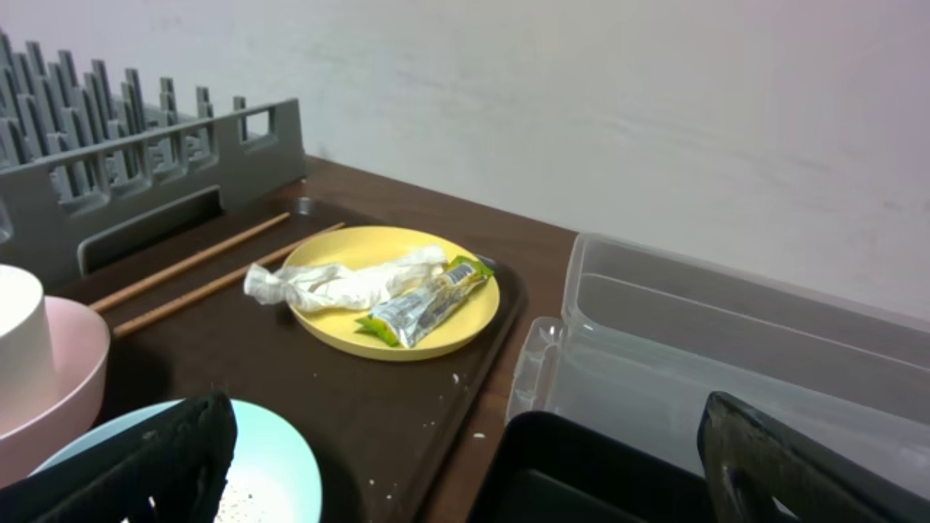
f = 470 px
Suppose the fingertips of the gripper sit at the origin. Along the camera axes, x right, y down, z forward, where is the yellow-green snack wrapper, in centimetres?
(-4.3, 1.1, 26.9)
in camera coordinates (x right, y down, z forward), what is the position of the cup? use centimetres.
(-19.6, 4.6, 21.1)
